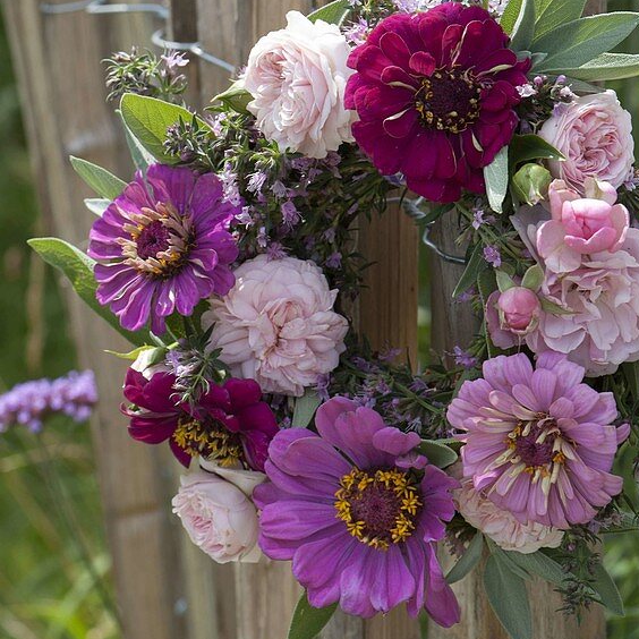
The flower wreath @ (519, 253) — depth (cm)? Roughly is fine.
78 centimeters

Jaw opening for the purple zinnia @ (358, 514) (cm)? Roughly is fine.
11 centimeters

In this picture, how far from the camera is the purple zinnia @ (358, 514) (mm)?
787 millimeters

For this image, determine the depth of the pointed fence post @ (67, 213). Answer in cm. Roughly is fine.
127 centimeters

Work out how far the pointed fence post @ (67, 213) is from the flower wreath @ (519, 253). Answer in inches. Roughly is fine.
22 inches

